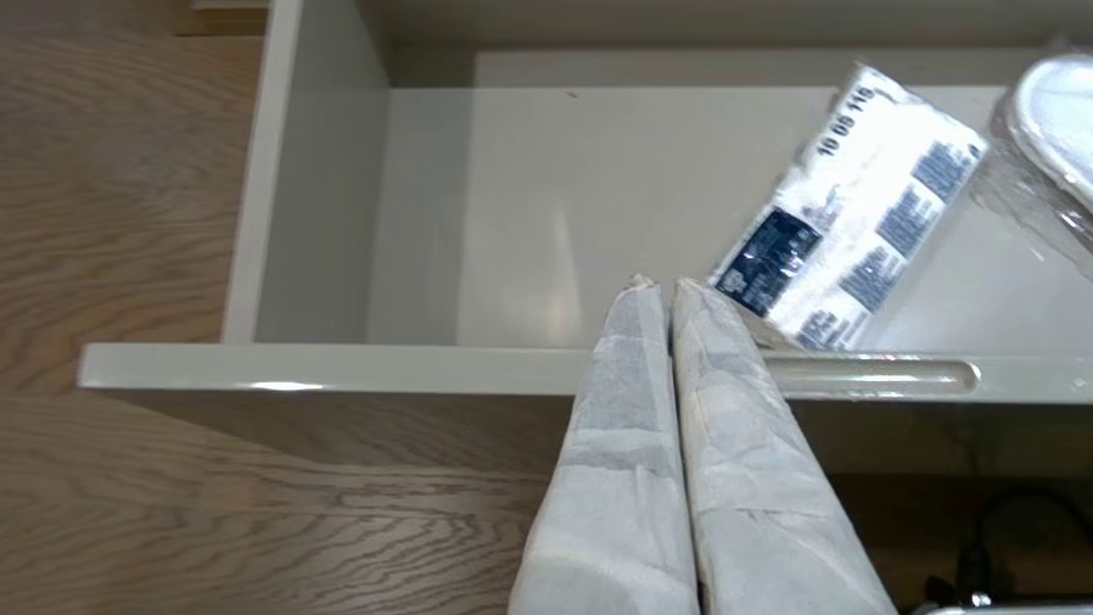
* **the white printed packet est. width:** 3.6 inches.
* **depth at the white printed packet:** 19.0 inches.
